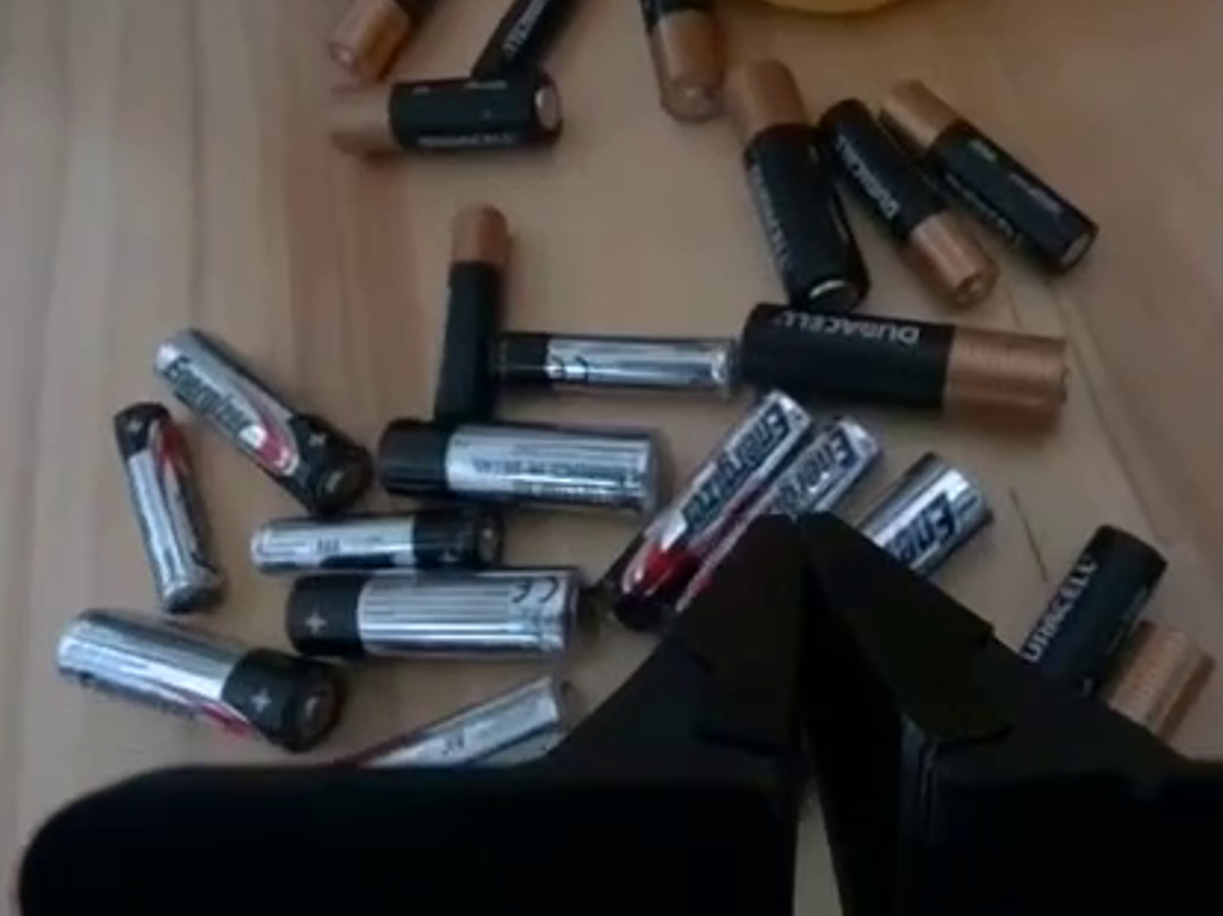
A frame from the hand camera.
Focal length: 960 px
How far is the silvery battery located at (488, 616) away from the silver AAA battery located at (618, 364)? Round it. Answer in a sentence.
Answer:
A string stretched from the silvery battery located at (488, 616) to the silver AAA battery located at (618, 364) would measure 5 centimetres.
